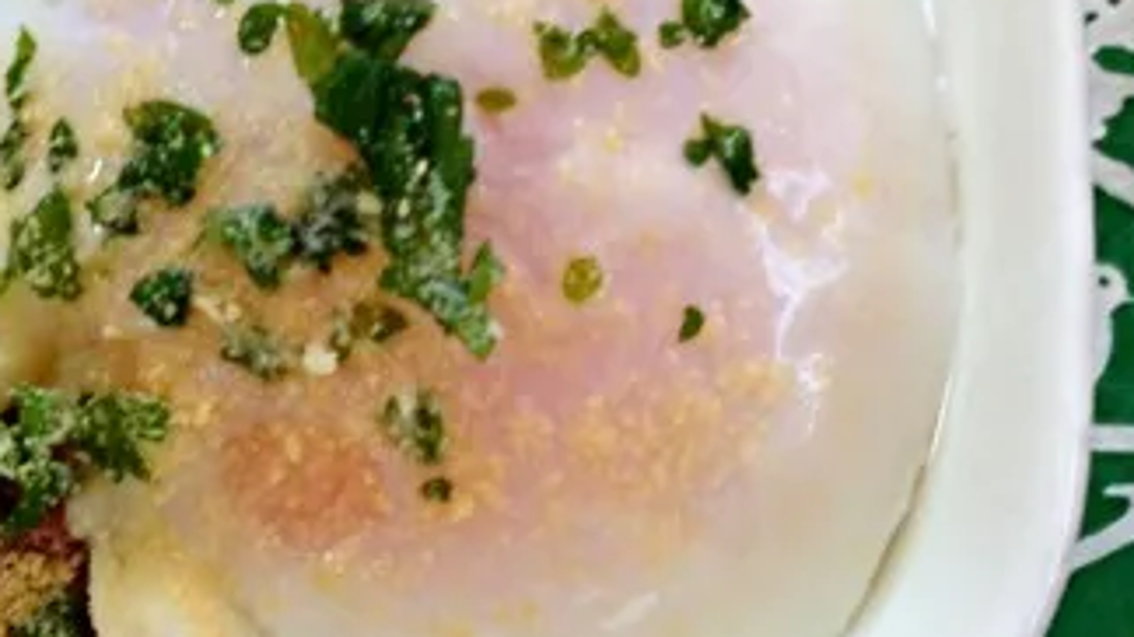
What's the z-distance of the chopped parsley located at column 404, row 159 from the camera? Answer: approximately 17.4 centimetres
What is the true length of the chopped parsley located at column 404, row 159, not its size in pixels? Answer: approximately 2.5 centimetres
